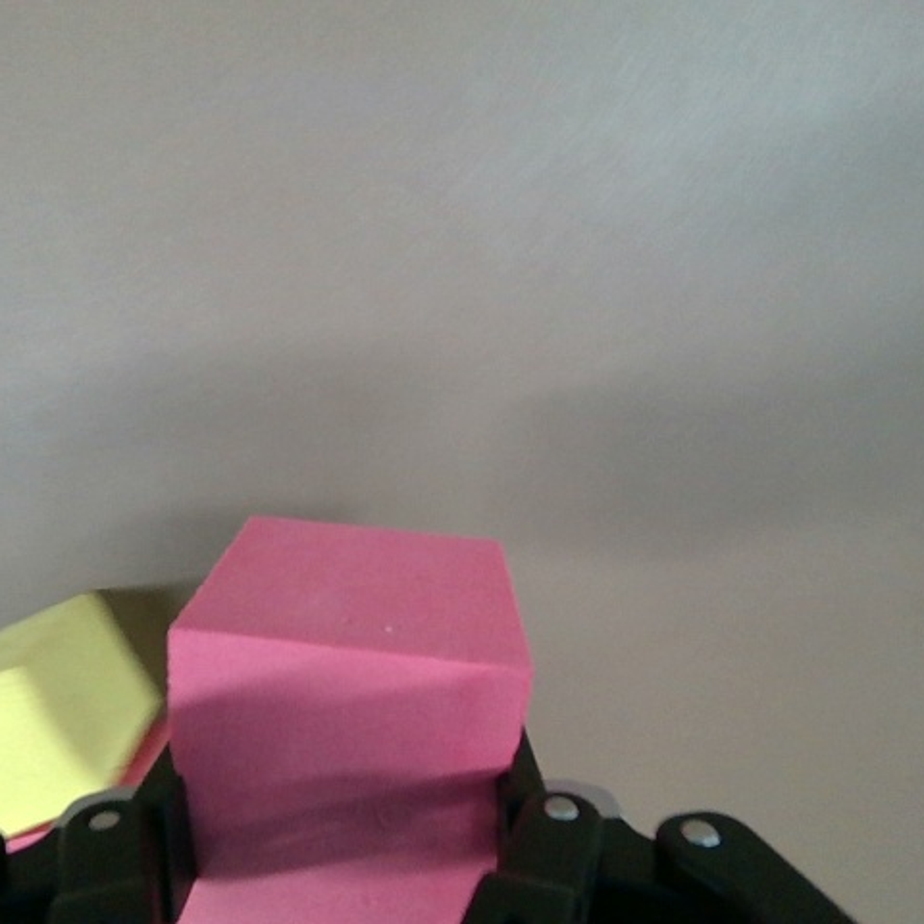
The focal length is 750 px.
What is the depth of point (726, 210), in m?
0.269
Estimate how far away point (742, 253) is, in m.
0.272
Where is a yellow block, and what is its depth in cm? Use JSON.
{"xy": [35, 720], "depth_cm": 25.3}
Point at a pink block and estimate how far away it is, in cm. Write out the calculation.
Pixel: (351, 674)
Opposite edges: (172, 720), (522, 720)
Size in the image = 522 - 172 = 350 px
Physical size ≈ 5.8 cm
Depth = focal length * physical size / size in the image = 750 * 5.8 / 350 = 12.4 cm
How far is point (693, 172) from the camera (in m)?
0.266
